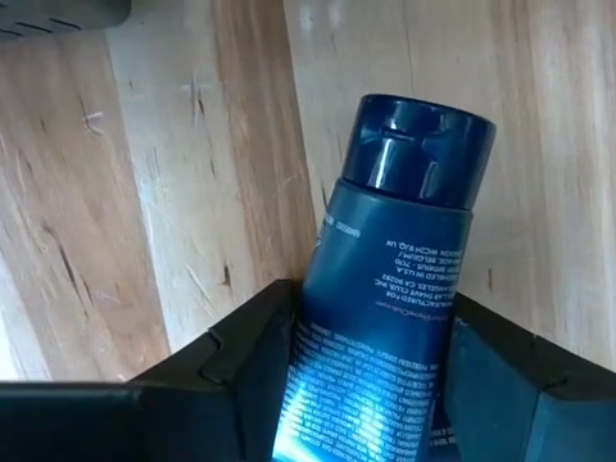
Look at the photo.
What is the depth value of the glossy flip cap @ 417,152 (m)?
The glossy flip cap @ 417,152 sits about 0.077 m away.

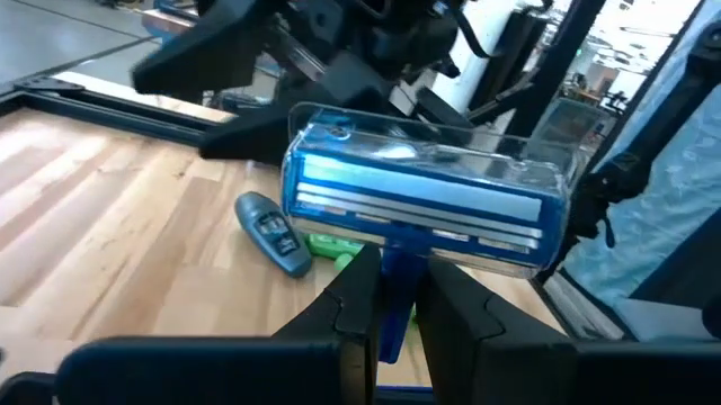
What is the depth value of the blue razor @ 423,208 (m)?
The blue razor @ 423,208 sits about 0.074 m away.

